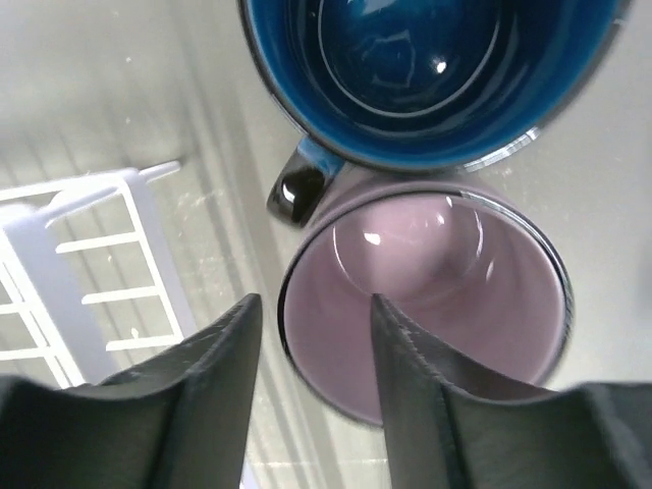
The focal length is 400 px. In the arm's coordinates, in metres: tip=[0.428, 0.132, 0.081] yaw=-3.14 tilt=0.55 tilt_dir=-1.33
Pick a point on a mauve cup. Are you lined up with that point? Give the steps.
Mauve cup: at (463, 262)
Where the gripper would land: (315, 302)
Gap right in the picture ≈ 0.064 m
Gap up in the picture ≈ -0.003 m
Picture right, in the arm's axes = (cos(yaw), sin(yaw)) = (cos(-3.14), sin(-3.14)) = (-1.000, -0.002)
Picture up, in the arm's axes = (-sin(yaw), cos(yaw)) = (0.002, -1.000)
Move = gap right × picture right + gap up × picture up = 0.064 × (-1.000, -0.002) + (-0.003) × (0.002, -1.000) = (-0.064, 0.003) m
New position = tip + move = (0.428, 0.132) + (-0.064, 0.003) = (0.364, 0.135) m
Distance to move = √((-0.064)² + 0.003²) = 0.064 m
Lined up (within 0.02 m)? 0.064 ≥ 0.02, so no
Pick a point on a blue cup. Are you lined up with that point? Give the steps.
Blue cup: at (394, 86)
Where the gripper would land: (315, 302)
Gap right in the picture ≈ 0.025 m
Gap up in the picture ≈ 0.077 m
Picture right, in the arm's axes = (cos(yaw), sin(yaw)) = (cos(-3.14), sin(-3.14)) = (-1.000, -0.002)
Picture up, in the arm's axes = (-sin(yaw), cos(yaw)) = (0.002, -1.000)
Move = gap right × picture right + gap up × picture up = 0.025 × (-1.000, -0.002) + 0.077 × (0.002, -1.000) = (-0.025, -0.077) m
New position = tip + move = (0.428, 0.132) + (-0.025, -0.077) = (0.403, 0.055) m
Distance to move = √((-0.025)² + (-0.077)²) = 0.081 m
Lined up (within 0.02 m)? 0.081 ≥ 0.02, so no
